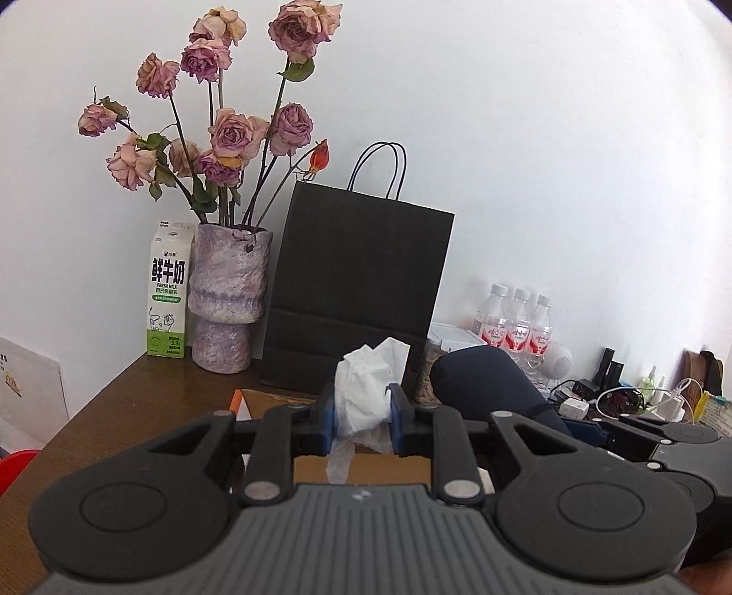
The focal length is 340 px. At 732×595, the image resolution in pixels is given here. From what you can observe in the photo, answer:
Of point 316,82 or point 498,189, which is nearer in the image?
point 316,82

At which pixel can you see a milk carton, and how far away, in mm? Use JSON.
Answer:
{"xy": [167, 293], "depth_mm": 509}

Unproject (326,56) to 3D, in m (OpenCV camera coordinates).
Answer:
(-0.070, -0.480, 0.527)

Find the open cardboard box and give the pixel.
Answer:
[236,405]

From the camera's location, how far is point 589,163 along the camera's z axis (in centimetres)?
62.6

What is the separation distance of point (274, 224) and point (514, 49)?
660 millimetres

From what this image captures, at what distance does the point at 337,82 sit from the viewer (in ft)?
1.78

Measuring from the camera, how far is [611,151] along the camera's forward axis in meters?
0.62

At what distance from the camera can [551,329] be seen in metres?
0.66

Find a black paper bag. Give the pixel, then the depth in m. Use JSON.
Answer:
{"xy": [357, 293], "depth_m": 0.530}

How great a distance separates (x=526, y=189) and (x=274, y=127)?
515mm

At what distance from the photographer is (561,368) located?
655mm

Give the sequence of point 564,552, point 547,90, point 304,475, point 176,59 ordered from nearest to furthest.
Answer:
point 564,552
point 304,475
point 176,59
point 547,90

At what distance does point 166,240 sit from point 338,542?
1.862 ft

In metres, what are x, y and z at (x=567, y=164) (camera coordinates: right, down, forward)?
(0.459, -0.319, 0.622)

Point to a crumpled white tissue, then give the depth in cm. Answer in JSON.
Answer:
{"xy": [366, 394], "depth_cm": 12.5}

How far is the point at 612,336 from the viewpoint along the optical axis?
0.74m

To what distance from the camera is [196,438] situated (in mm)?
81

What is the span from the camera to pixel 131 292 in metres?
0.59

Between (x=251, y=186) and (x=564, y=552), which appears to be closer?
(x=564, y=552)

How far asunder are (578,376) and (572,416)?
0.687ft
